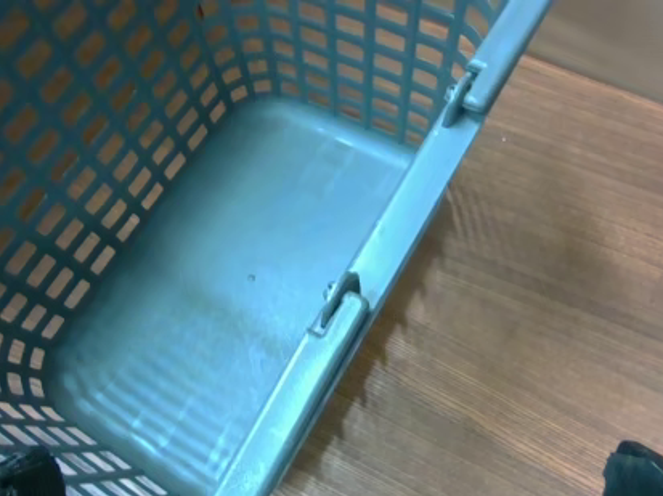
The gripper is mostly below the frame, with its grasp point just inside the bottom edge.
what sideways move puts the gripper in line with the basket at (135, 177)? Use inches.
left: 6.8 inches
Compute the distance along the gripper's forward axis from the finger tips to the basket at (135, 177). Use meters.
0.375 meters
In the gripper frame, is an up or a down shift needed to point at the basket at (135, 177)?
down
